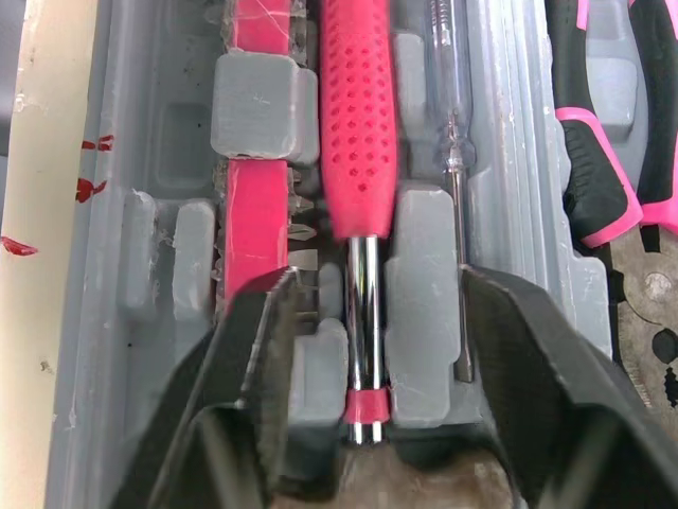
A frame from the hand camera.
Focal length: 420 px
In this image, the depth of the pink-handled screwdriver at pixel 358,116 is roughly 4 in.
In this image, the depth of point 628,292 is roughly 5 in.
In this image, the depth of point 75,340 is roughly 4 in.
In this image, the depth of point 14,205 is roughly 5 in.
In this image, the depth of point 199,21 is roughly 5 in.
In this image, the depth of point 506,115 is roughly 4 in.
